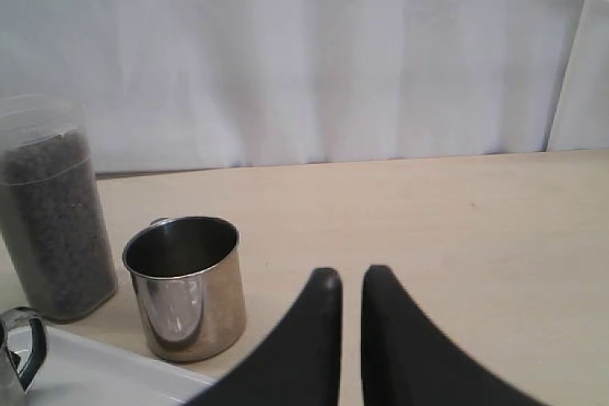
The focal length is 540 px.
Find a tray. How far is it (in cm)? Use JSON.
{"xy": [95, 390], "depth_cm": 38.2}
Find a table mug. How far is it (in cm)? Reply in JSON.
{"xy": [183, 264], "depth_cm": 44.2}
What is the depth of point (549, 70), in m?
0.69
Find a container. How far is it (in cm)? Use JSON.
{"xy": [42, 193], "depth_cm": 39.5}
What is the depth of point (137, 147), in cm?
70.2
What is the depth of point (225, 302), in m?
0.40
